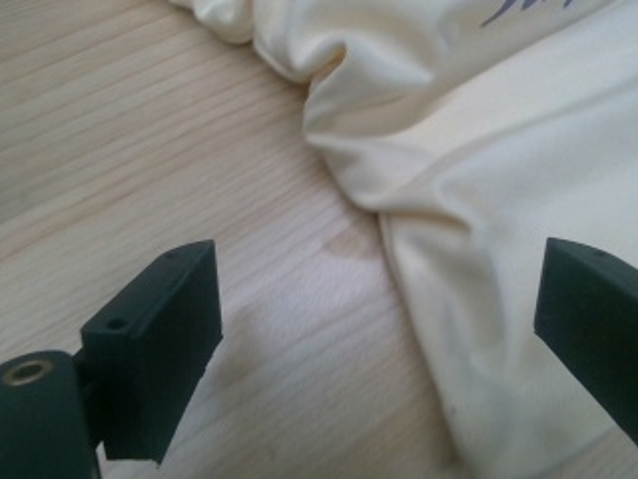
1. distance from camera to the spot at (473,252)?
(a) 11 centimeters (b) 5 centimeters
a
2. Quick check: how far is the spot at (274,206) from the spot at (379,460)?
(a) 8 centimeters (b) 4 centimeters
a
3. camera distance: the spot at (222,140) less than the spot at (605,318)?
(a) No (b) Yes
a
4. From the camera, how far is the spot at (595,110)?
(a) 14 centimeters (b) 7 centimeters (c) 10 centimeters
a
